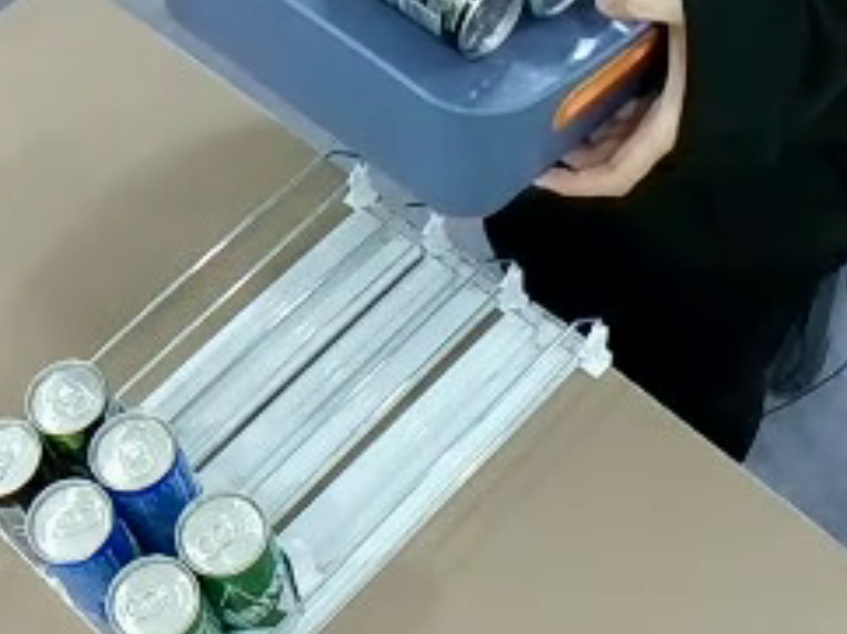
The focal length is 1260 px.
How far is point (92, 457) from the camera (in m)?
0.706
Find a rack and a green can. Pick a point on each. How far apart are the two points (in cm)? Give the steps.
Rack: at (337, 366), depth ≈ 88.5 cm
Green can: at (229, 544), depth ≈ 67.6 cm
Difference across the image ≈ 11.5 cm
Depth difference = 88.5 − 67.6 = 20.9 cm
Straight-line distance = √(difference across the image² + depth difference²) = √(11.5² + 20.9²) = 23.9 cm
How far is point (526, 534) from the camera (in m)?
0.820
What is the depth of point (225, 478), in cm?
84.7
